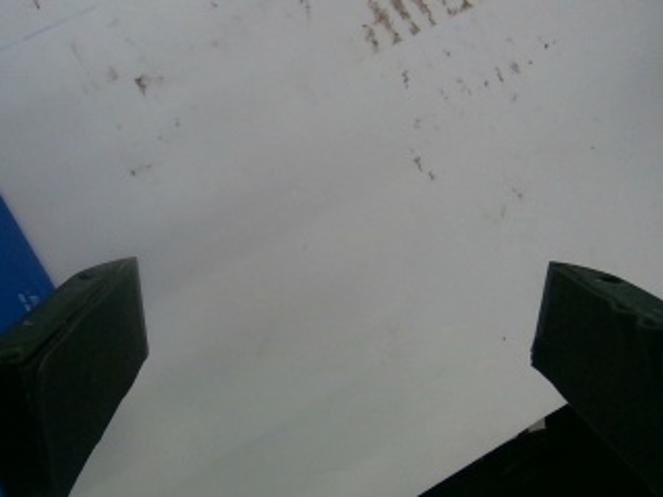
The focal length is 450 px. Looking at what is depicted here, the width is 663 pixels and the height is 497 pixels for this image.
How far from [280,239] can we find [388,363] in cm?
8.8

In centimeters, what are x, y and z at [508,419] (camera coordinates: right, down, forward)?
(9.9, 9.6, 26.2)

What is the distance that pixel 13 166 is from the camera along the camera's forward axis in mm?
196

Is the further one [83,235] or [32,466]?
[83,235]

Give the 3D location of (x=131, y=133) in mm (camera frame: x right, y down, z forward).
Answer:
(-96, -55, 208)

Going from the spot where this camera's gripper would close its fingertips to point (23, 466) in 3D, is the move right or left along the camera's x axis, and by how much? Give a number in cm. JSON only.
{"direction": "left", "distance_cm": 4.2}

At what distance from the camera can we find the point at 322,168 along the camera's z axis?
23.0 cm

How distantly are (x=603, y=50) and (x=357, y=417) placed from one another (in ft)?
0.806

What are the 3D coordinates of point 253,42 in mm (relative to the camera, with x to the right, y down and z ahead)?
(-39, -102, 220)

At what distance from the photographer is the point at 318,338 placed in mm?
234

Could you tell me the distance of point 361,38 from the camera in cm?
23.2

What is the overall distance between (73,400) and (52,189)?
6.71 inches

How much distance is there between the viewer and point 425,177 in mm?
244

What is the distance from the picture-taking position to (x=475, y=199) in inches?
9.88

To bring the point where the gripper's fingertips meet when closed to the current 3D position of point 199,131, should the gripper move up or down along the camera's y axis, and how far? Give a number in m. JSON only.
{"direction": "up", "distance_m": 0.065}

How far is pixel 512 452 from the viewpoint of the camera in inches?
10.48

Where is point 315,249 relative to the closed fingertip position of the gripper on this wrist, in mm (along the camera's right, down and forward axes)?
(-8, -7, 117)

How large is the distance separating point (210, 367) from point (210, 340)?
0.014m

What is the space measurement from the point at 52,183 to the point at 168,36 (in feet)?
0.293

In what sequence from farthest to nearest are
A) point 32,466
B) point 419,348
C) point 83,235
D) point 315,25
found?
point 419,348
point 315,25
point 83,235
point 32,466

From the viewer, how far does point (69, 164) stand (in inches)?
7.94

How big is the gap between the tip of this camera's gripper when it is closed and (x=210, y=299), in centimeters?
12.3

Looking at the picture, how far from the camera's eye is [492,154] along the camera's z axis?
0.826 feet

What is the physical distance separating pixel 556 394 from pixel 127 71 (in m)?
0.288

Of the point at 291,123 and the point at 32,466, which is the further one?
the point at 291,123

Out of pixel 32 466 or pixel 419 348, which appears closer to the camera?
pixel 32 466

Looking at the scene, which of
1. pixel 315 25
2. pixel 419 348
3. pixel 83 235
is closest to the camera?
pixel 83 235
